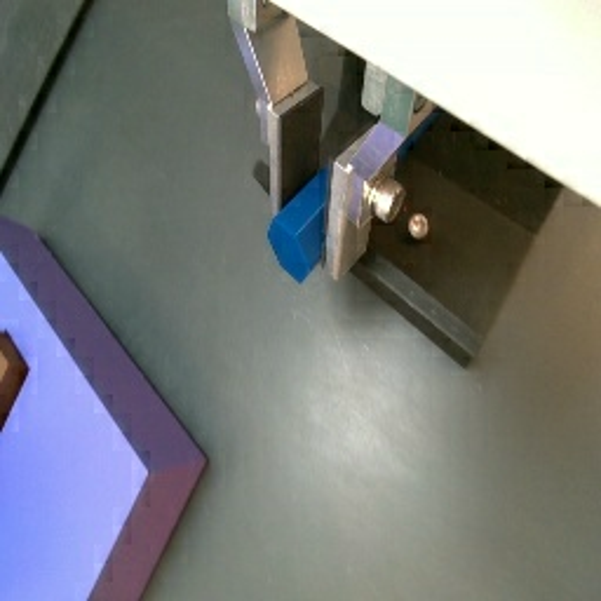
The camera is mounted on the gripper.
Input: What's the length of the vector from pixel (397, 348) to pixel (170, 233)? Use centimetres.
Output: 16.9 centimeters
Input: the camera and pixel (235, 315) less than 60 centimeters apart?
Output: yes
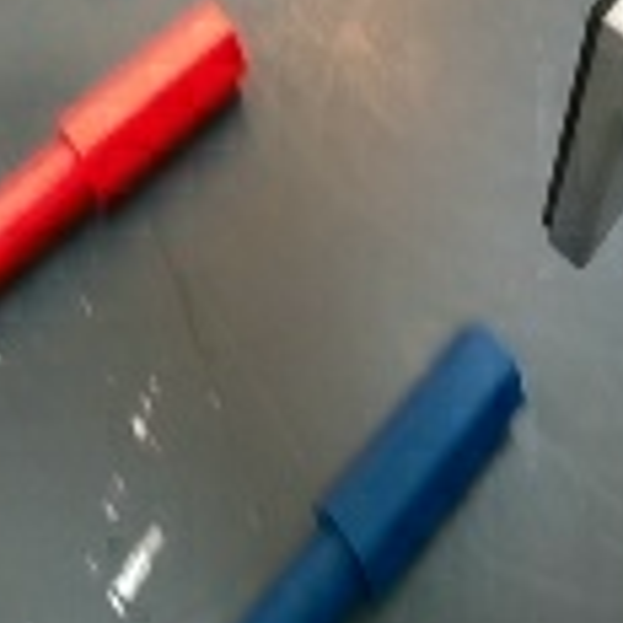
Input: What's the length of the vector from pixel (255, 271) to pixel (40, 523)? Use centimetres.
Output: 7.6 centimeters
Input: the camera and pixel (104, 8) less than 20 centimeters apart?
Output: no
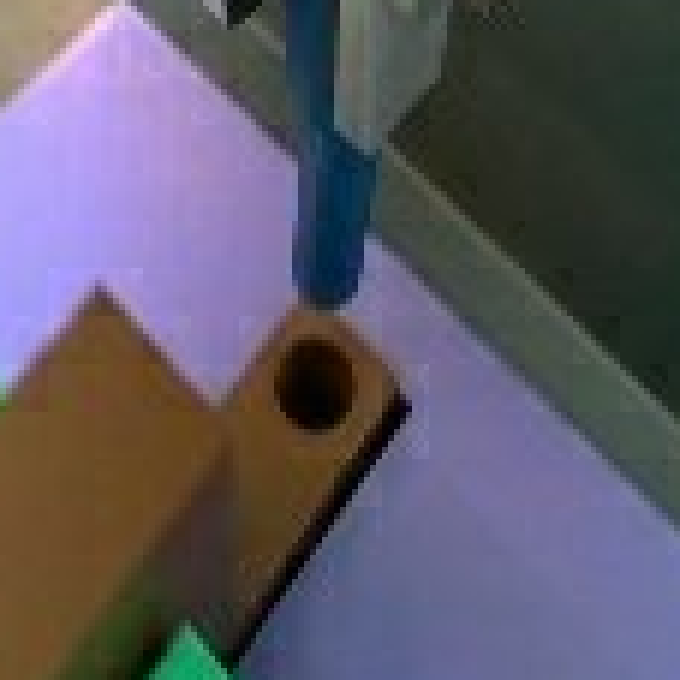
Input: What's the length of the vector from pixel (569, 319) to pixel (307, 283)? Use centimetres.
Output: 14.0 centimeters
Input: the camera and pixel (360, 653) less than 11 centimeters apart?
Output: no
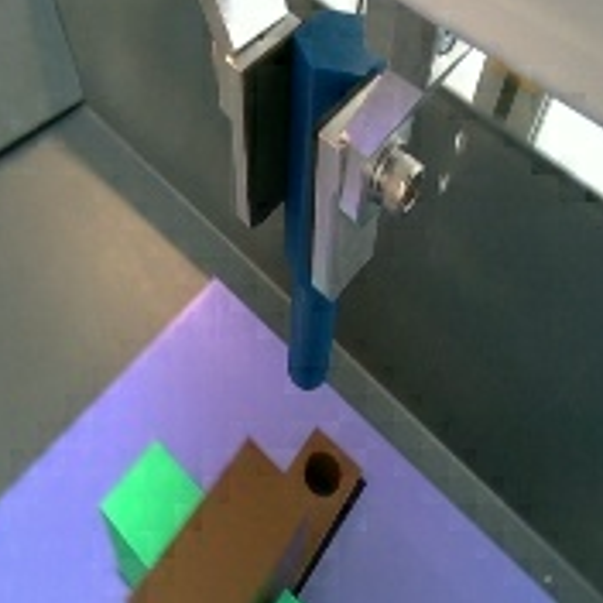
Input: What's the length of the vector from pixel (577, 591) to pixel (594, 265)? Use centimetres.
Output: 15.2 centimeters
Input: the camera and pixel (577, 591) less than 16 centimeters apart?
Output: no
